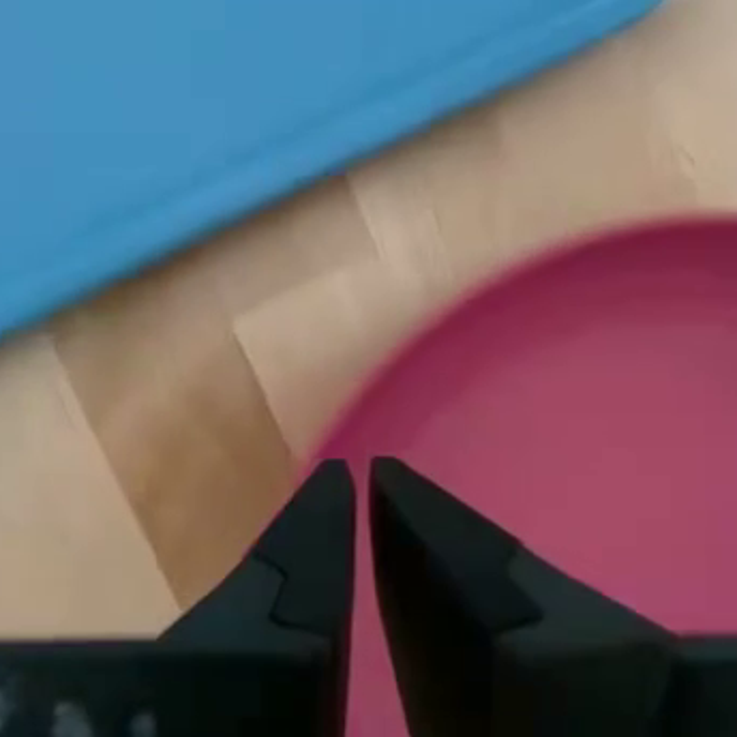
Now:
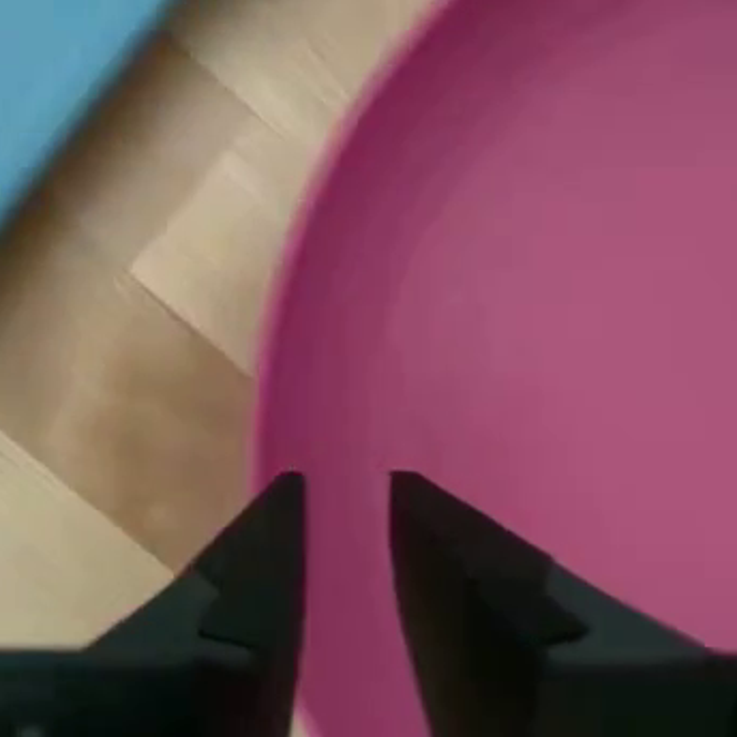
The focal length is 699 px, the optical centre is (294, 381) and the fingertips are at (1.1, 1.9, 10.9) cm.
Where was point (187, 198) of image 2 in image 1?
[299, 286]
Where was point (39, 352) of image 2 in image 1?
[137, 348]
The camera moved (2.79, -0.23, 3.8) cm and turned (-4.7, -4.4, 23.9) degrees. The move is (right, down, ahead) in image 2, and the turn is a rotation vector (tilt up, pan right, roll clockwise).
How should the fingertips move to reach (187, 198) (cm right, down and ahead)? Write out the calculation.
In image 1: (299, 286)
Lens distortion: small
Corrected for the turn = (299, 286) rotated by (4.7, 4.4, -23.9) degrees = (300, 223)
Disparity in x = 300 − 187 = 113 px
Pixels from centre = 300 − 294 = 6 px
Depth = (focal length × move right − pixels from centre × move ahead) ÷ disparity = (699 × 2.79 − 6 × 3.8) ÷ 113 = (1950.21 − 22.8) ÷ 113 = 1927.41 ÷ 113 = 17.1 cm
Right of the camera = (x − centre x) × depth ÷ focal length = (187 − 294) × 17.1 ÷ 699 = -2.6 cm
Down from the camera = (y − centre y) × depth ÷ focal length = (198 − 381) × 17.1 ÷ 699 = -4.5 cm
Offset = (right, down, depth) − fingertips = (-2.6, -4.5, 17.1) − (1.1, 1.9, 10.9) = (-3.7, -6.4, 6.2) cm
Between the fingers? no
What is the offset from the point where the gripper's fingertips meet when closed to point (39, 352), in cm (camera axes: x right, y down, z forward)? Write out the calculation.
In image 1: (137, 348)
Lens distortion: small
Corrected for the turn = (137, 348) rotated by (4.7, 4.4, -23.9) degrees = (179, 348)
Disparity in x = 179 − 39 = 140 px
Pixels from centre = 179 − 294 = -115 px
Depth = (focal length × move right − pixels from centre × move ahead) ÷ disparity = (699 × 2.79 − (-115) × 3.8) ÷ 140 = (1950.21 − (-437)) ÷ 140 = 2387.21 ÷ 140 = 17.1 cm
Right of the camera = (x − centre x) × depth ÷ focal length = (39 − 294) × 17.1 ÷ 699 = -6.2 cm
Down from the camera = (y − centre y) × depth ÷ focal length = (352 − 381) × 17.1 ÷ 699 = -0.7 cm
Offset = (right, down, depth) − fingertips = (-6.2, -0.7, 17.1) − (1.1, 1.9, 10.9) = (-7.3, -2.6, 6.2) cm
Between the fingers? no
